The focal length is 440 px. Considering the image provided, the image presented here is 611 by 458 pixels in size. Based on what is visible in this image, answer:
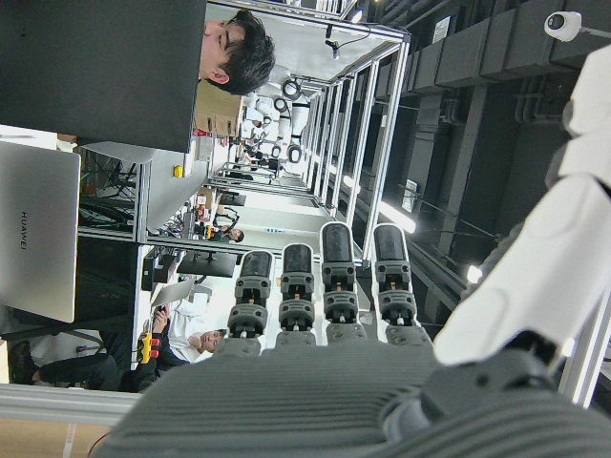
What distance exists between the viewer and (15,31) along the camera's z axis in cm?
63.9

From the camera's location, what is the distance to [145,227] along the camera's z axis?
2.16 metres

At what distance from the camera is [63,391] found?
566 millimetres

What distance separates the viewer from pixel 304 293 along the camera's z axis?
221 millimetres

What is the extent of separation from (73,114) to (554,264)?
687 mm

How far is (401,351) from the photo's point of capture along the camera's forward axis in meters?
0.22

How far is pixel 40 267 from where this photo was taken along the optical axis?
2.723 feet

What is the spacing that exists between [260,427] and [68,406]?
500 millimetres

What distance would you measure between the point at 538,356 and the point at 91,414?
553 millimetres

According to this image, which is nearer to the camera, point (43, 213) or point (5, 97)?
point (5, 97)

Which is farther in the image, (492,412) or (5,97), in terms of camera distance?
(5,97)

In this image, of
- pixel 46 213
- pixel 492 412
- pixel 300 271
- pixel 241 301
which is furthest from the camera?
pixel 46 213

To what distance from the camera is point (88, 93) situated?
651 millimetres

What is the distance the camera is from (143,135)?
0.66m

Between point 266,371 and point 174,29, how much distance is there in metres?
0.58

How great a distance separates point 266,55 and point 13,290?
32.31 inches

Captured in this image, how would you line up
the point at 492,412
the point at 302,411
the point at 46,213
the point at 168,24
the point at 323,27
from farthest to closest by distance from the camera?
the point at 323,27
the point at 46,213
the point at 168,24
the point at 302,411
the point at 492,412

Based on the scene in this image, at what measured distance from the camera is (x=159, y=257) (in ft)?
7.89

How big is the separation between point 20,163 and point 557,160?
2.837 feet

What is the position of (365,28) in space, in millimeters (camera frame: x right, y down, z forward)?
(274, -959, 2078)

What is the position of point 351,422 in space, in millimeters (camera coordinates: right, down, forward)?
(17, 70, 163)

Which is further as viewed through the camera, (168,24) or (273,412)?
(168,24)

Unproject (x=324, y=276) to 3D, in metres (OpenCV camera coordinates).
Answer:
(0.009, 0.022, 0.220)
